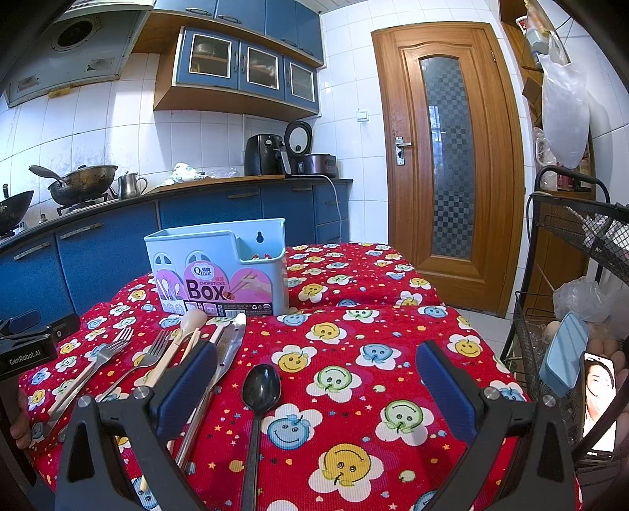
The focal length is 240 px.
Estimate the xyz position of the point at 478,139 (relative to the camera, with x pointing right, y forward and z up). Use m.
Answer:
(0.914, 0.964, 0.749)

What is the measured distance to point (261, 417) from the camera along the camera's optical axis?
13.5cm

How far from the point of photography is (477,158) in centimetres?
101.2

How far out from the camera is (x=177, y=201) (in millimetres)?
704

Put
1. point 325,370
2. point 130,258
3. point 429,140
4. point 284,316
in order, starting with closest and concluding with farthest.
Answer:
point 325,370 < point 284,316 < point 130,258 < point 429,140

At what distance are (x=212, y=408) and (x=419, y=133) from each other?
4.995 feet

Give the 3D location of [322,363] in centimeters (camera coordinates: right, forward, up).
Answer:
(0.6, 19.1, -7.5)

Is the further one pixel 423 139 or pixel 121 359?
pixel 423 139

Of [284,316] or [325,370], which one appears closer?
[325,370]

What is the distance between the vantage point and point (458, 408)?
6.2cm

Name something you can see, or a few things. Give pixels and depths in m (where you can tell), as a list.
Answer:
- phone (600, 400)
- black spoon (262, 386): 0.154 m
- wooden door (444, 157): 1.123 m
- red smiley-flower tablecloth (354, 354): 0.199 m
- black wire rack (570, 295)

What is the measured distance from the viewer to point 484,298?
1217 mm

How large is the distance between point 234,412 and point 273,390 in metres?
0.033

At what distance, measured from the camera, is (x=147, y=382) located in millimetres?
156

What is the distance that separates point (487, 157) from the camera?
38.38 inches

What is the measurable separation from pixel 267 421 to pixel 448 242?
1.437 meters

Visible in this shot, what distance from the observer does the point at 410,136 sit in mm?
1184

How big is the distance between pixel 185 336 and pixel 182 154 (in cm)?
128.9
